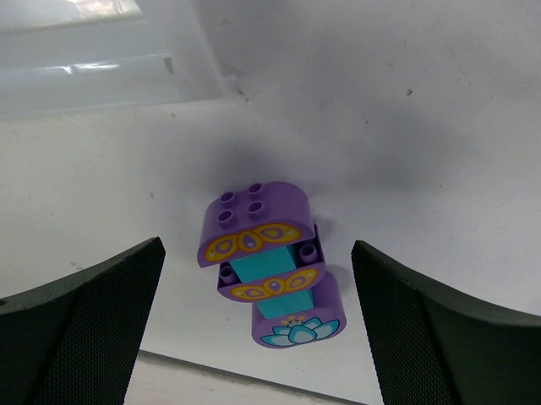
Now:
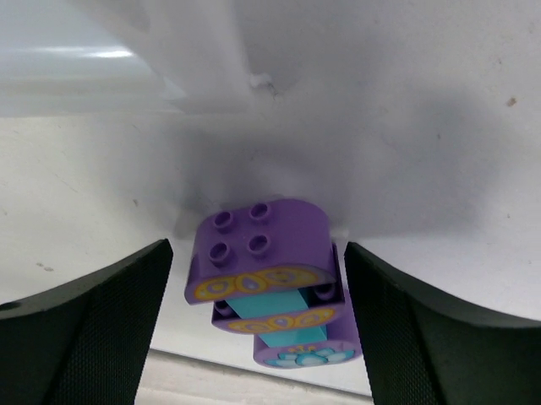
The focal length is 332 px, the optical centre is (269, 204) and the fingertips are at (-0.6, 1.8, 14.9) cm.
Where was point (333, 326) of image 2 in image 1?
[318, 291]
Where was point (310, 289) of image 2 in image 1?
[296, 249]
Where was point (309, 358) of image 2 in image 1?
[300, 332]
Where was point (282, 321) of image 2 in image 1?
[275, 285]
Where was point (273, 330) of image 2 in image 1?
[268, 296]
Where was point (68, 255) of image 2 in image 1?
[97, 251]
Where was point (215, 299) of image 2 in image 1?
[222, 260]
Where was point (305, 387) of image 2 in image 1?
[313, 397]
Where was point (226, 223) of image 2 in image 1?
[230, 198]
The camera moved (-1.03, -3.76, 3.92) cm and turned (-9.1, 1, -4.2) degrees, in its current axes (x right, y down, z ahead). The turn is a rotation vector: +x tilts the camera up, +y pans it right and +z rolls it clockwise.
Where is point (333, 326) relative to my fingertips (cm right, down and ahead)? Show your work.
Same point in image 1: (318, 291)
Lens distortion: small
Without the rotation = (318, 291) rotated by (9.1, -1, 4.2) degrees = (306, 239)
Disparity in y = 239 - 326 = -87 px
Pixels from centre = 239 - 204 = 35 px
Depth = (focal length * move down - pixels from centre * move ahead) / disparity = (332 * (-3.76) - 35 * 3.92) / (-87) = (-1248.32 - 137.2) / (-87) = -1385.52 / (-87) = 15.9 cm
Right of the camera = (x - centre x) * depth / focal length = (333 - 269) * 15.9 / 332 = 3.1 cm
Down from the camera = (y - centre y) * depth / focal length = (326 - 204) * 15.9 / 332 = 5.8 cm
From the fingertips = (right, down, depth) - fingertips = (3.1, 5.8, 15.9) - (-0.6, 1.8, 14.9) = (3.7, 4.0, 1.0) cm
If I closed now, would that point be between the fingertips? no
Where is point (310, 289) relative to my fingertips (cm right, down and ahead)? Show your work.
Same point in image 1: (296, 249)
Lens distortion: small
Without the rotation = (296, 249) rotated by (9.1, -1, 4.2) degrees = (289, 198)
Disparity in y = 198 - 289 = -91 px
Pixels from centre = 198 - 204 = -6 px
Depth = (focal length * move down - pixels from centre * move ahead) / disparity = (332 * (-3.76) - (-6) * 3.92) / (-91) = (-1248.32 - (-23.52)) / (-91) = -1224.8 / (-91) = 13.5 cm
Right of the camera = (x - centre x) * depth / focal length = (310 - 269) * 13.5 / 332 = 1.7 cm
Down from the camera = (y - centre y) * depth / focal length = (289 - 204) * 13.5 / 332 = 3.5 cm
From the fingertips = (right, down, depth) - fingertips = (1.7, 3.5, 13.5) - (-0.6, 1.8, 14.9) = (2.3, 1.7, -1.4) cm
If I closed now, would that point be between the fingertips? maybe
